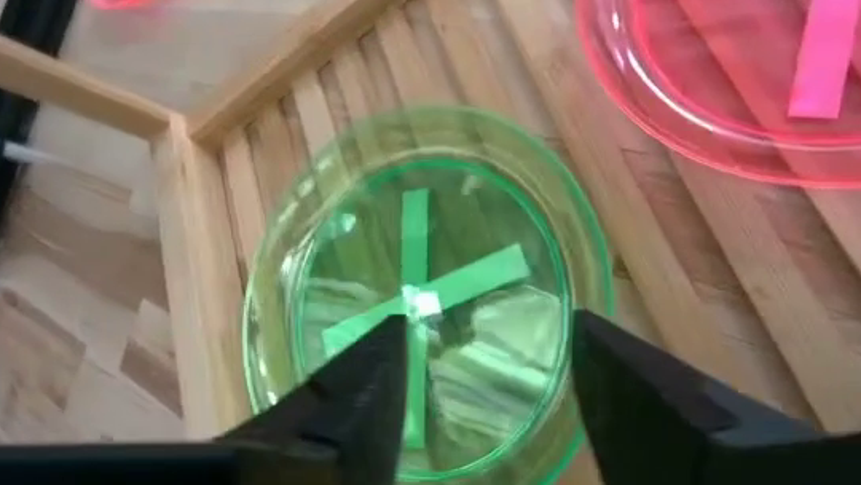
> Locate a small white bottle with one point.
not in frame
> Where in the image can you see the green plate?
(x=431, y=313)
